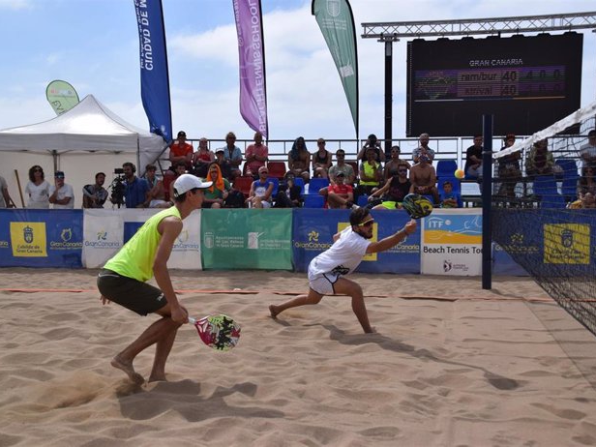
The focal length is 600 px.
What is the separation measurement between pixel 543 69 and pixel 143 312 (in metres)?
13.7

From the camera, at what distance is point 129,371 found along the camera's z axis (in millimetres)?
4182

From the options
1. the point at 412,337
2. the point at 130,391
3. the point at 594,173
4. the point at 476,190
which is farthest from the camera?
the point at 476,190

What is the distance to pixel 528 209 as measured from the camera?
7.25 meters

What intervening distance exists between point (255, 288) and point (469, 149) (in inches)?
264

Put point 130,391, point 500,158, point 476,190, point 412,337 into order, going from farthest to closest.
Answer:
point 476,190
point 500,158
point 412,337
point 130,391

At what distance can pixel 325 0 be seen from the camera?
14.4m

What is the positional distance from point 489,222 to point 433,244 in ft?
6.74

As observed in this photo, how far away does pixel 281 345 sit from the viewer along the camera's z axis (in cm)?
546

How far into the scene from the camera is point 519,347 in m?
5.42

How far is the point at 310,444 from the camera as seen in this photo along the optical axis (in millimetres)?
3205

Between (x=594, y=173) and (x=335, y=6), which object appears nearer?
(x=594, y=173)

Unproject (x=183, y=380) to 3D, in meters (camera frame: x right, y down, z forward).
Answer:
(-0.84, 1.16, 4.38)

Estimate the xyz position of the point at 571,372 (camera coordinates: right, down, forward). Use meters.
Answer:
(2.12, 1.16, 4.63)

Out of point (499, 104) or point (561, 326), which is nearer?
point (561, 326)

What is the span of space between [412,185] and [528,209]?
4.35 m

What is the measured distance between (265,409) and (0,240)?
368 inches

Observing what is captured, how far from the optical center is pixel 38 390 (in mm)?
4136

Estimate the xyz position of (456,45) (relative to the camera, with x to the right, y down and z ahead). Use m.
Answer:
(3.99, -4.48, 15.03)

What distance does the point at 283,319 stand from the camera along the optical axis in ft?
21.5

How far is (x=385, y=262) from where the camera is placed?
34.5 feet

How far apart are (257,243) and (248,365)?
6.04 m

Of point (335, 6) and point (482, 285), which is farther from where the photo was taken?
point (335, 6)
